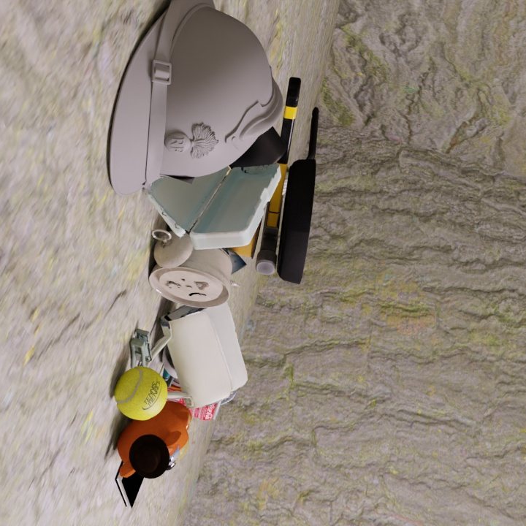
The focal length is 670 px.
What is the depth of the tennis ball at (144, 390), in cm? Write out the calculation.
Edge pixels: (113, 393), (167, 393)
Actual size parallel to the image plane ≈ 6.8 cm
Size in pixels = 167 - 113 = 54 px
Depth = focal length · actual size / size in pixels = 670 · 6.8 / 54 = 84.4 cm
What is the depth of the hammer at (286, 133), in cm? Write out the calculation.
Edge pixels: (291, 77), (265, 275)
Actual size parallel to the image plane ≈ 31.5 cm
Size in pixels = √((291 - 265)² + (275 - 77)²) = 200 px
Depth = focal length · actual size / size in pixels = 670 · 31.5 / 200 = 105.5 cm
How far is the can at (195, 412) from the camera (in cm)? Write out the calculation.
Edge pixels: (167, 389), (216, 414)
Actual size parallel to the image plane ≈ 10.0 cm
Size in pixels = √((216 - 167)² + (414 - 389)²) = 55 px
Depth = focal length · actual size / size in pixels = 670 · 10.0 / 55 = 121.8 cm
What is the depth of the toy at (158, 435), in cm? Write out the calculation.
Edge pixels: (167, 400), (167, 470)
Actual size parallel to the image plane ≈ 10.0 cm
Size in pixels = 470 - 400 = 70 px
Depth = focal length · actual size / size in pixels = 670 · 10.0 / 70 = 95.7 cm
